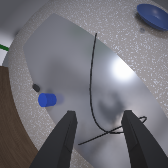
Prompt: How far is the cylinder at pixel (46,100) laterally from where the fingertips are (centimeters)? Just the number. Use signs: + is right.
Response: -10.4

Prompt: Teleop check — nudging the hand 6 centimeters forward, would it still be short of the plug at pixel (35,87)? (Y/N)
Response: Y

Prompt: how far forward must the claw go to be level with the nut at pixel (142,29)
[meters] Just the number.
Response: 0.140

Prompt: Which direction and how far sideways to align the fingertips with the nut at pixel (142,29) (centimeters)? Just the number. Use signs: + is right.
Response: +11.1

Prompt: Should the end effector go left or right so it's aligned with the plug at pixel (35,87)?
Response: left

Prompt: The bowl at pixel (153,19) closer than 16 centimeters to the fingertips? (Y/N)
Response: N

